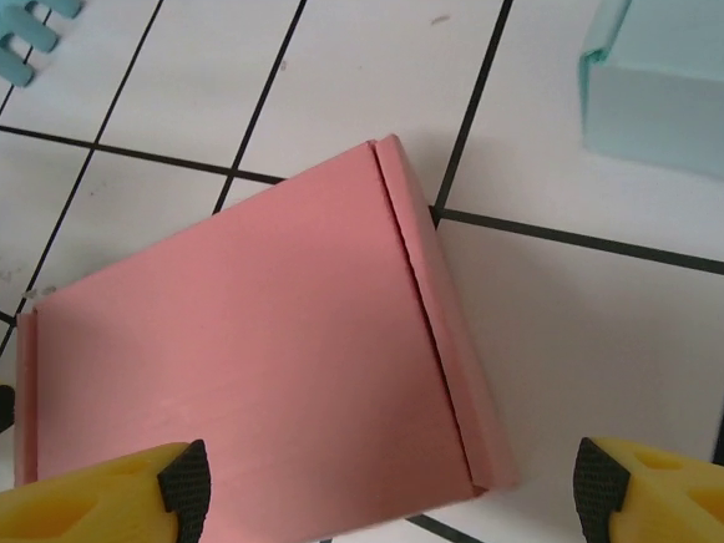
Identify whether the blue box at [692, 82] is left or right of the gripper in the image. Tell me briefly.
My answer: right.
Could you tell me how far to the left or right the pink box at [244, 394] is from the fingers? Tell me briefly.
41 millimeters to the left, more or less.
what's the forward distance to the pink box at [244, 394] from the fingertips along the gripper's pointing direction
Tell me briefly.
Looks like 43 millimeters.
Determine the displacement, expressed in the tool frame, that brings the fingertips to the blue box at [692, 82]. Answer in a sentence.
It's 75 millimeters to the right, 63 millimeters up and 62 millimeters forward.
